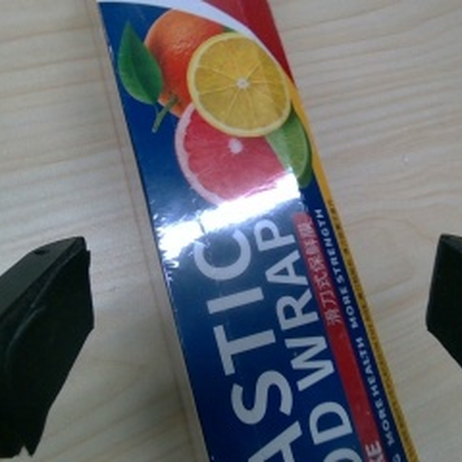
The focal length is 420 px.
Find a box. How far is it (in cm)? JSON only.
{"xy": [264, 280], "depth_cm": 10.1}
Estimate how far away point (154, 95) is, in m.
0.108
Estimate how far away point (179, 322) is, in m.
0.097
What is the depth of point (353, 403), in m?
0.097
